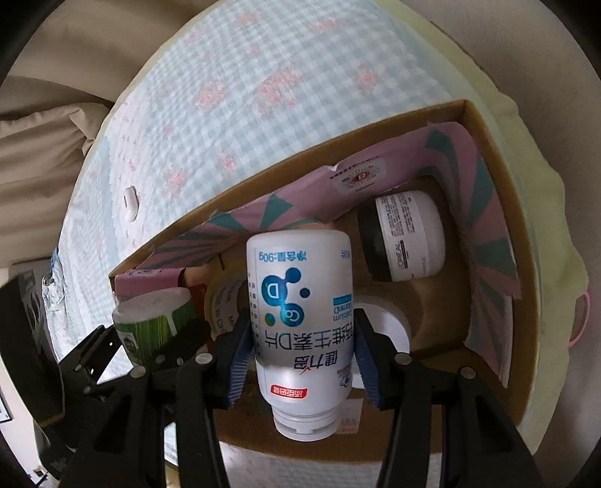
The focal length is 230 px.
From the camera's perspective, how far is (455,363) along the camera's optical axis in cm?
12.2

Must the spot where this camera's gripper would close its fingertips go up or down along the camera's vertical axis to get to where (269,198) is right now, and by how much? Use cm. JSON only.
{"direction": "up", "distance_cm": 6.4}

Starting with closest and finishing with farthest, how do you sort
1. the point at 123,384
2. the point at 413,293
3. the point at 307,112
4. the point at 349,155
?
the point at 123,384, the point at 349,155, the point at 413,293, the point at 307,112

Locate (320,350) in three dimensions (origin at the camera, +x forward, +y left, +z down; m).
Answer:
(0.088, -0.008, 0.038)

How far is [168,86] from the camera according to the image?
0.813ft

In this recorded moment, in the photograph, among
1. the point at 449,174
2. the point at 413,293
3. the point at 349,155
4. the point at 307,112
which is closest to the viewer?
the point at 349,155

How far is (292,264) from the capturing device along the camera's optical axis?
8.8cm

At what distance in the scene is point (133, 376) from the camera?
59mm

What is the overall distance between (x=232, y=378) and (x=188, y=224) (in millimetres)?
89

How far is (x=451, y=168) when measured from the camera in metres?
0.10

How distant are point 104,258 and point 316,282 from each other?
516mm

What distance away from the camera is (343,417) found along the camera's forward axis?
0.414 feet

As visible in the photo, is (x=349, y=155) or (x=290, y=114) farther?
(x=290, y=114)

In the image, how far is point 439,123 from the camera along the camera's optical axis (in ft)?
0.22

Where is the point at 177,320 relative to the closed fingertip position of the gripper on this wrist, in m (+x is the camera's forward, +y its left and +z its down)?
(0.004, 0.084, 0.006)

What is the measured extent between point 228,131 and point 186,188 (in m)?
0.08

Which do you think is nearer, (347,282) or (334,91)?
(347,282)

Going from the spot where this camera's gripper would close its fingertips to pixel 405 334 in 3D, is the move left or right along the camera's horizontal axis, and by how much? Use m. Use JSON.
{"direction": "right", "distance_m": 0.063}

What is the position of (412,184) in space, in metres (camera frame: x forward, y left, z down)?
(0.143, -0.079, -0.050)

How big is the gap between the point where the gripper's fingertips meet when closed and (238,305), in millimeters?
108

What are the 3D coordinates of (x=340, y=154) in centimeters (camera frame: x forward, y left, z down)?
(8.5, -1.6, -4.1)

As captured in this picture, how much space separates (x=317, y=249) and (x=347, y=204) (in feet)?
0.23

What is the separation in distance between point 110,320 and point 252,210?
52.3 centimetres

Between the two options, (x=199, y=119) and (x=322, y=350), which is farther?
(x=199, y=119)

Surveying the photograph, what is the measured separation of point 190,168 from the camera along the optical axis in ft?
0.77

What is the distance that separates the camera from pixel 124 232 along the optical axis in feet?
1.04

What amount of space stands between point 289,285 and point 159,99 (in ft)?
1.29
